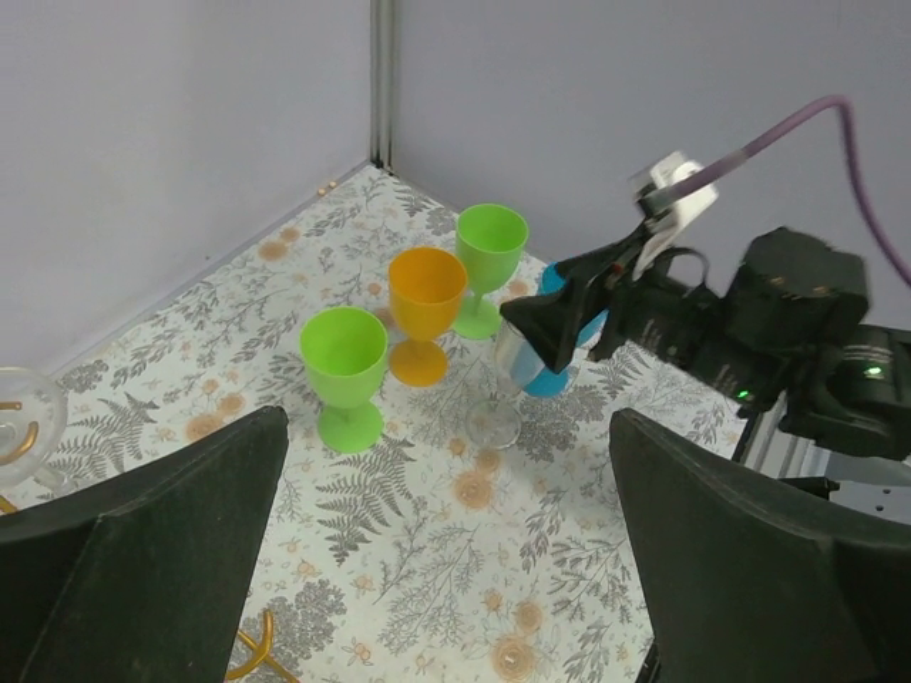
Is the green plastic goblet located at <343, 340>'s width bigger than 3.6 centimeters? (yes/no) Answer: Yes
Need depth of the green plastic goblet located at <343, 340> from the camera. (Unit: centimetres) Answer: 57.5 centimeters
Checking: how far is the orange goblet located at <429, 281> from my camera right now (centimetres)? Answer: 63.6 centimeters
